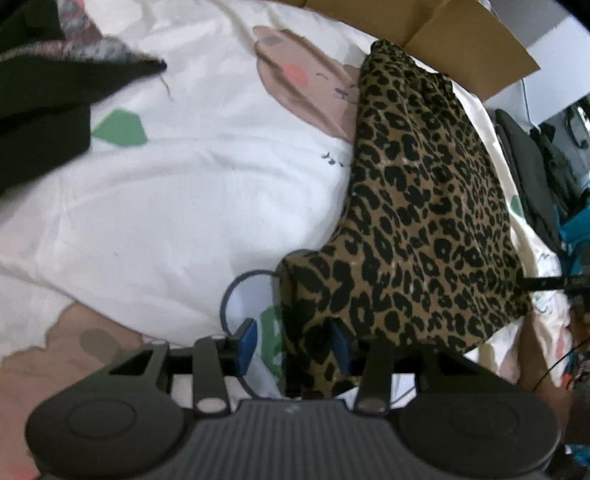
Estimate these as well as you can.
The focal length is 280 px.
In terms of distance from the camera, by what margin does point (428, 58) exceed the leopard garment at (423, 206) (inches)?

4.9 inches.

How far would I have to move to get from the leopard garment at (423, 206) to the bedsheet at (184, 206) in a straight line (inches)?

8.5 inches.

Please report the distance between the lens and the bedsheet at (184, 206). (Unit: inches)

6.9 inches.

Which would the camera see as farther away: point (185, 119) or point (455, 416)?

Point (185, 119).

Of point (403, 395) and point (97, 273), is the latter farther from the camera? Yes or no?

No.

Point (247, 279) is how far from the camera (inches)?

7.0 inches.

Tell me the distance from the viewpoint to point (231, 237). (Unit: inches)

7.1 inches.

